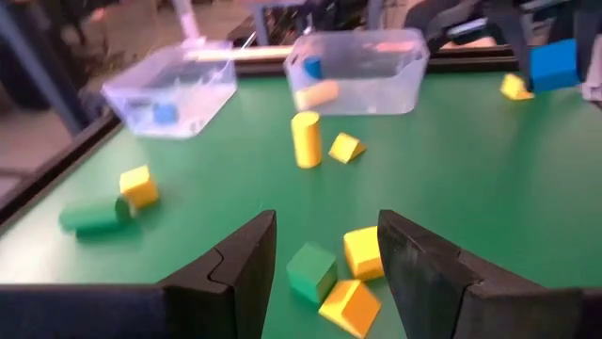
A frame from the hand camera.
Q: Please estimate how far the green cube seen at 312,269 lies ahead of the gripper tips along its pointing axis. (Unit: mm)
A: 99
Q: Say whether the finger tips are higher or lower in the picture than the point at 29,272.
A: higher
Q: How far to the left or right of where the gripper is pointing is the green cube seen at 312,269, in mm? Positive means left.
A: 3
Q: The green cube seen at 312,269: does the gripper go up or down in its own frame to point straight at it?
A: down
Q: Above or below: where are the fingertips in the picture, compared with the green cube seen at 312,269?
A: above
